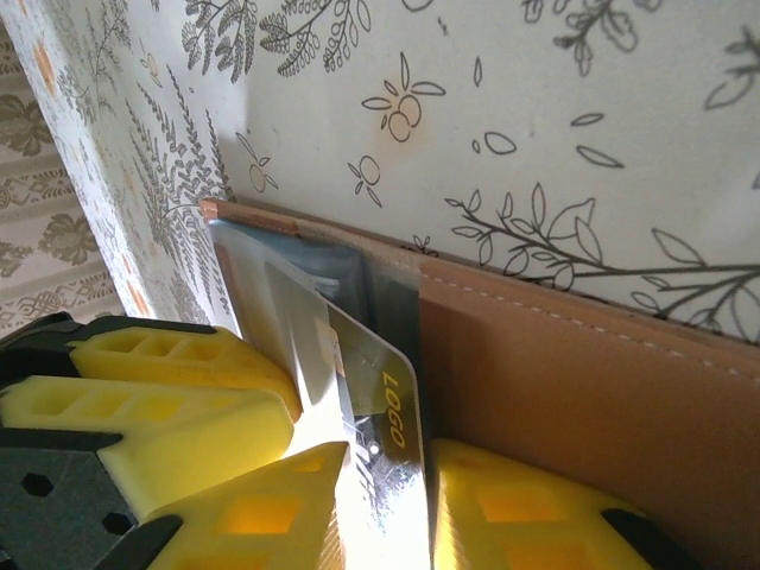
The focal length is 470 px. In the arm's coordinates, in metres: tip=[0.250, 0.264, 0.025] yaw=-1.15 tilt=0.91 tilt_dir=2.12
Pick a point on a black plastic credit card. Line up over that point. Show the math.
Black plastic credit card: at (391, 410)
Going straight down, the gripper lands at: (389, 461)
Gap right in the picture ≈ 0.001 m
Gap up in the picture ≈ 0.016 m
Picture right, in the arm's axes = (cos(yaw), sin(yaw)) = (cos(-1.15), sin(-1.15)) = (0.408, -0.913)
Picture up, in the arm's axes = (-sin(yaw), cos(yaw)) = (0.913, 0.408)
Move = gap right × picture right + gap up × picture up = 0.001 × (0.408, -0.913) + 0.016 × (0.913, 0.408) = (0.015, 0.006) m
Goal = tip + move = (0.250, 0.264) + (0.015, 0.006) = (0.265, 0.270) m
Distance to move = √(0.015² + 0.006²) = 0.016 m
Already lined up (within 0.02 m)? 0.016 < 0.02, so yes
